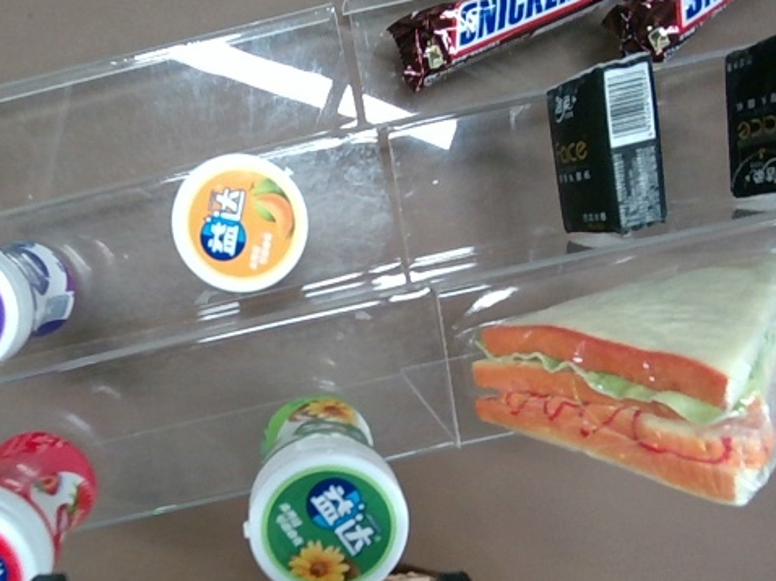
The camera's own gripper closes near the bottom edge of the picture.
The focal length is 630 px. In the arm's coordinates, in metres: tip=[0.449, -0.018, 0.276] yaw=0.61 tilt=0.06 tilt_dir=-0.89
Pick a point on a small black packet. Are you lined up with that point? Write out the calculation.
Small black packet: pixel (603, 112)
Spot straight below the gripper: (268, 491)
Gap right in the image ≈ 0.147 m
Gap up in the image ≈ 0.137 m
Image right, in the arm's axes = (cos(yaw), sin(yaw)) = (cos(0.61), sin(0.61)) = (0.820, 0.573)
Image up, in the arm's axes = (-sin(yaw), cos(yaw)) = (-0.573, 0.820)
Move = gap right · image right + gap up · image up = 0.147 · (0.820, 0.573) + 0.137 · (-0.573, 0.820) = (0.042, 0.197) m
New position = tip + move = (0.449, -0.018) + (0.042, 0.197) = (0.491, 0.179) m
Distance to move = √(0.042² + 0.197²) = 0.201 m
Lined up (within 0.02 m)? 0.201 ≥ 0.02, so no
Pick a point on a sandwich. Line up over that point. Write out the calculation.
Sandwich: pixel (671, 375)
Spot straight below the gripper: (268, 491)
Gap right in the image ≈ 0.127 m
Gap up in the image ≈ 0.039 m
Image right, in the arm's axes = (cos(yaw), sin(yaw)) = (cos(0.61), sin(0.61)) = (0.820, 0.573)
Image up, in the arm's axes = (-sin(yaw), cos(yaw)) = (-0.573, 0.820)
Move = gap right · image right + gap up · image up = 0.127 · (0.820, 0.573) + 0.039 · (-0.573, 0.820) = (0.082, 0.105) m
New position = tip + move = (0.449, -0.018) + (0.082, 0.105) = (0.531, 0.087) m
Distance to move = √(0.082² + 0.105²) = 0.133 m
Lined up before the move (within 0.02 m)? 0.133 ≥ 0.02, so no
